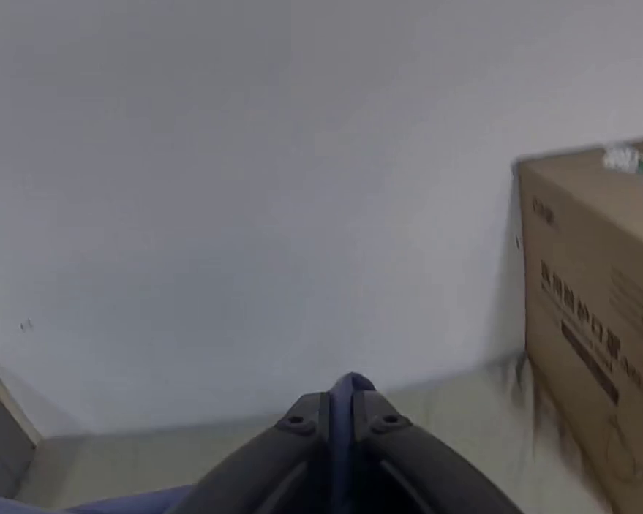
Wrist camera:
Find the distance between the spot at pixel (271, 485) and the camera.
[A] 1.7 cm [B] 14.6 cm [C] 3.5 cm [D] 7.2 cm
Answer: D
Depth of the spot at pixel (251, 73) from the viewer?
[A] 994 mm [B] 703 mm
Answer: B
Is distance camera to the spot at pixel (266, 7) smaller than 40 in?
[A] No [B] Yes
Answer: B
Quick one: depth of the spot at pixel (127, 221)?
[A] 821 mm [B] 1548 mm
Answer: A
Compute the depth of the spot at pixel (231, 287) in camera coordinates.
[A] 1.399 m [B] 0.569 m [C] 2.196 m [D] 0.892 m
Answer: D
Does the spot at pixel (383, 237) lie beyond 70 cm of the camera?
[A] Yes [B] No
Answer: A
